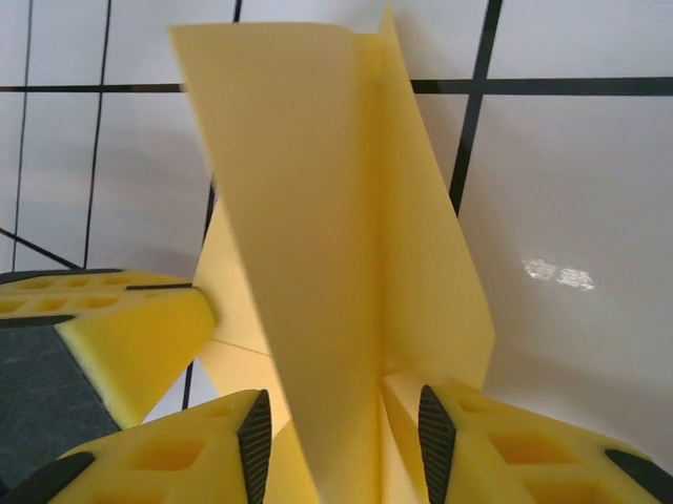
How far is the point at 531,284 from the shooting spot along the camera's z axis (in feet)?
0.34

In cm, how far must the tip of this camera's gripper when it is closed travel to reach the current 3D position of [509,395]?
4.5

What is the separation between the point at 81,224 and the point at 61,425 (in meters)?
0.16

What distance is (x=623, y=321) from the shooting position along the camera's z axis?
0.304ft

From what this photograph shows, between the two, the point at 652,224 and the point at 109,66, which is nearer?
the point at 652,224

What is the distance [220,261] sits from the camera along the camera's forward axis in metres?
0.13

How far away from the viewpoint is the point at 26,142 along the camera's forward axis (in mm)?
273

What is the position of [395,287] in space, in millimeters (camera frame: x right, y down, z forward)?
(16, 8, 114)

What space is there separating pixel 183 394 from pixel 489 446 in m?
0.15

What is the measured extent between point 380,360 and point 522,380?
1.45 inches

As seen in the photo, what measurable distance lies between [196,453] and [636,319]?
0.10 m

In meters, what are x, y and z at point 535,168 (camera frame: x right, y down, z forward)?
(0.049, -0.022, 0.102)

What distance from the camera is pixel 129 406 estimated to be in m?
0.11

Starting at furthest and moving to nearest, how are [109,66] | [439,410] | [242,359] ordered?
1. [109,66]
2. [242,359]
3. [439,410]

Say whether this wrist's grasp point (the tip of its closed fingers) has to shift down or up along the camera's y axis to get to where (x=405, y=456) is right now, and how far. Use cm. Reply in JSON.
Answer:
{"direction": "down", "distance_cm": 2.1}

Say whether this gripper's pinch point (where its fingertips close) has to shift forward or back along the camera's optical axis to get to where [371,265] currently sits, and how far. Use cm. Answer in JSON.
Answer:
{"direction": "forward", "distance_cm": 1.9}

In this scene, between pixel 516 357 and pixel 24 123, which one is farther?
pixel 24 123

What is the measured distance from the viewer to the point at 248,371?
136 millimetres

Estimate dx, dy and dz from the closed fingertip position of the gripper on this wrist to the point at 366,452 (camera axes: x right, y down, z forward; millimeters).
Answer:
(6, 19, 20)

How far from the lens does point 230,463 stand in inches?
2.54

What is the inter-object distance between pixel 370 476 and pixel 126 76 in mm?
209

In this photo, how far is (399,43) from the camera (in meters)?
0.12

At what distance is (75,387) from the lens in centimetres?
10.3

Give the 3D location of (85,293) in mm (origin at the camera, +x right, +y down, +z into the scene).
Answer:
(-75, 11, 123)

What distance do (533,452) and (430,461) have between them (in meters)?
0.02

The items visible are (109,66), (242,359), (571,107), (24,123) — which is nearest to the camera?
(571,107)

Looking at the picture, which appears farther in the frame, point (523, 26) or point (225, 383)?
point (225, 383)
